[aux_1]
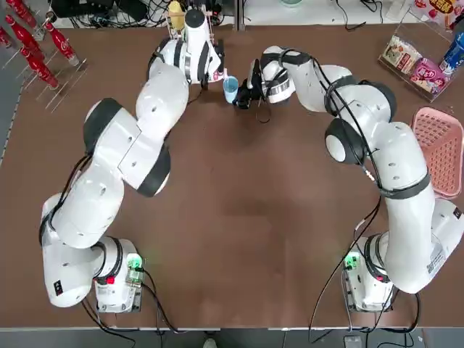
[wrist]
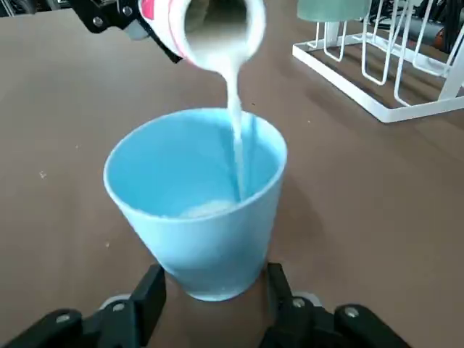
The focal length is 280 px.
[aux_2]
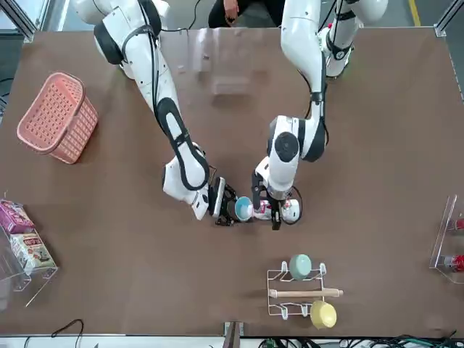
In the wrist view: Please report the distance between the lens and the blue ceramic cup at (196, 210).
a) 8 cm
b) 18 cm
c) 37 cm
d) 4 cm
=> b) 18 cm
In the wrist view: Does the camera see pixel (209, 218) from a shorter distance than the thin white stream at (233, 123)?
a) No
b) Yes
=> b) Yes
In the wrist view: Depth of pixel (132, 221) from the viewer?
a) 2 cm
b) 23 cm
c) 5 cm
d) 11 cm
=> d) 11 cm
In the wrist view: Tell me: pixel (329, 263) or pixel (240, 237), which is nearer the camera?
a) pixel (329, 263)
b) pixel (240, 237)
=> b) pixel (240, 237)
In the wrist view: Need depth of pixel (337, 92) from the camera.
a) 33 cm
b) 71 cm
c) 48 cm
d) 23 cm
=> a) 33 cm
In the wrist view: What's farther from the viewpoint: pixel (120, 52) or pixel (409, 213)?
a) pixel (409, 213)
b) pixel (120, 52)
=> b) pixel (120, 52)
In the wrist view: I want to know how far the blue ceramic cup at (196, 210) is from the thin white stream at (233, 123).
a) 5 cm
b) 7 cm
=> b) 7 cm
